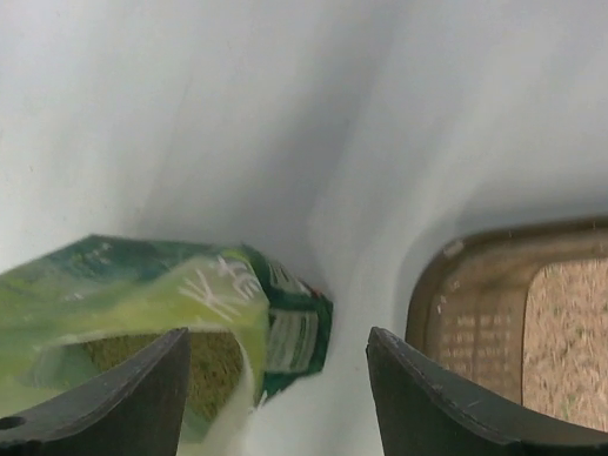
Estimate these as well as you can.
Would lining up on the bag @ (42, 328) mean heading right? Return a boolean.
false
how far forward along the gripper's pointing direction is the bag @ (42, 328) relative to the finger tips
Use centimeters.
2.7 centimeters
